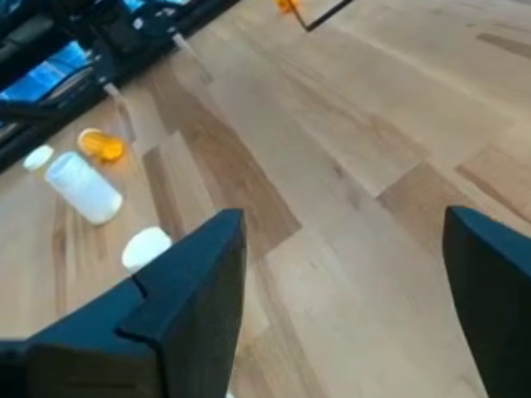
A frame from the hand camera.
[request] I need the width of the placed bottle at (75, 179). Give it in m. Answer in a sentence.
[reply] That'd be about 0.033 metres.
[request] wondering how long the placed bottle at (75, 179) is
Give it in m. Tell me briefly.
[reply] Around 0.064 metres long.
